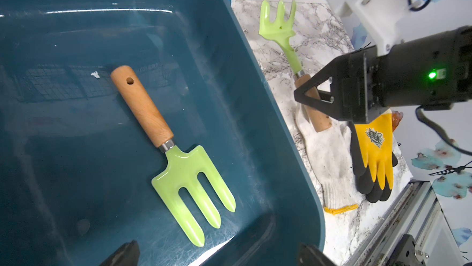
- Which way, left or right, should the white glove at pixel [327, 157] be dragged across the image to reach the flat green three-tined fork at pixel [185, 174]? Format: JSON
- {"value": "left"}
- Is the dark teal storage box at pixel [68, 151] located right or left of the gripper in the camera view? Format: JSON
- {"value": "left"}
- Would moving the gripper ahead by 200 millimetres carry its fingertips past the flat green three-tined fork at pixel [185, 174]? Format: JSON
- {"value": true}
